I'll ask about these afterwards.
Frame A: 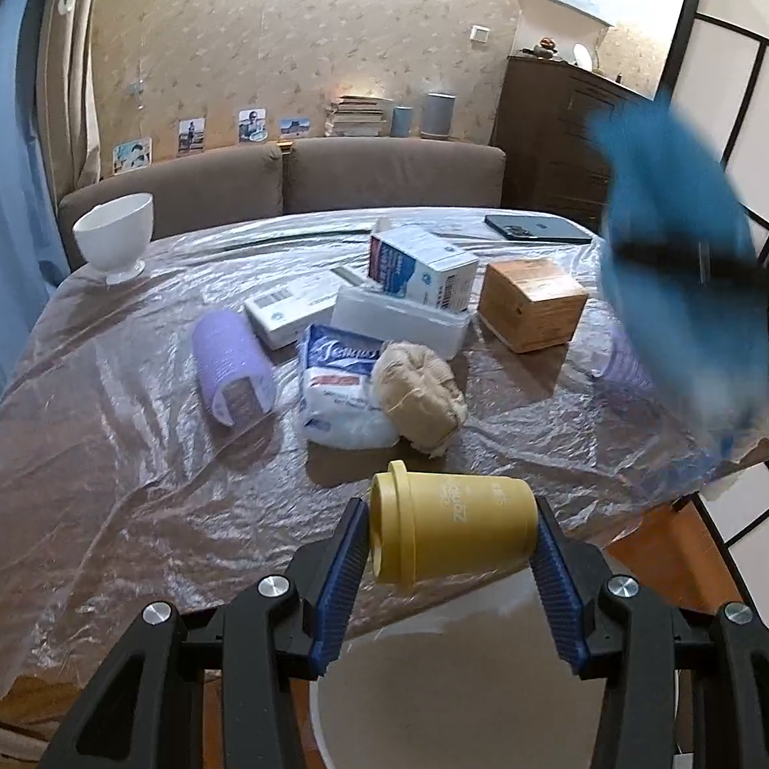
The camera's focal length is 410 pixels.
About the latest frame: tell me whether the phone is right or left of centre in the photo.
Right.
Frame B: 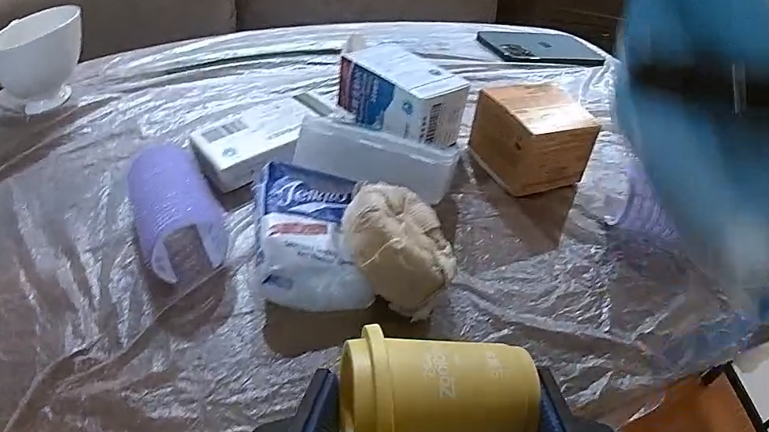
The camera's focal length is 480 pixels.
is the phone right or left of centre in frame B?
Right.
